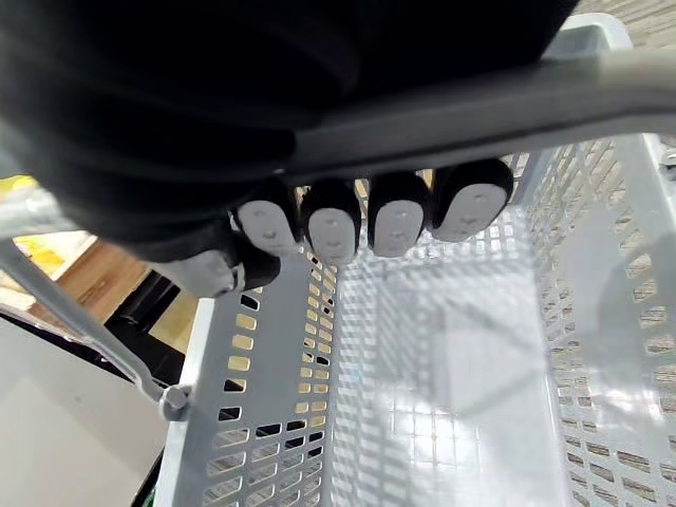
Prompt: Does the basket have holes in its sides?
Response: Yes, many small ones

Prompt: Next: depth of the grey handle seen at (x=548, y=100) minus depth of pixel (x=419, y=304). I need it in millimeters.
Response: -291 millimetres.

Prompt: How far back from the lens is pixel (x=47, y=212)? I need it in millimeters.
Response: 73 millimetres.

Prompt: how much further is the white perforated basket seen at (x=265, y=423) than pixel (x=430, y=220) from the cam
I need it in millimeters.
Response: 141 millimetres.

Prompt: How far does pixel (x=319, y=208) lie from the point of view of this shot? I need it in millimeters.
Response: 73 millimetres.

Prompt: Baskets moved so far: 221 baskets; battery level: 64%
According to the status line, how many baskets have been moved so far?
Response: 221 baskets

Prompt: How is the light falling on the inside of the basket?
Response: Brightly, with visible shadows

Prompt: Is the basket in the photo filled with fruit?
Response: No, there is no fruit in the basket.

